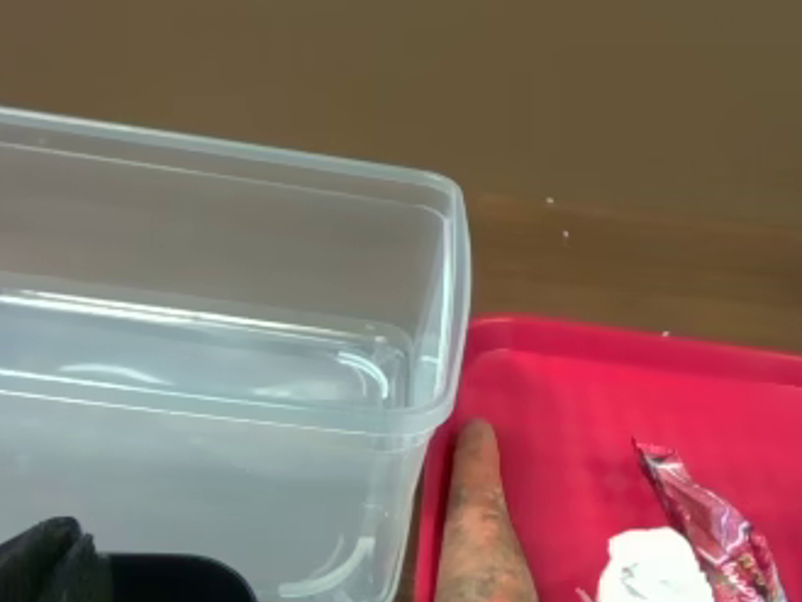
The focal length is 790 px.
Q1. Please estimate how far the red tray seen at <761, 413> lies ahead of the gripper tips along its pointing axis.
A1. 28.2cm

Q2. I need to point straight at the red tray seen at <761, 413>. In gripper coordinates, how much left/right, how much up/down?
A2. 15.1cm right, 18.2cm down

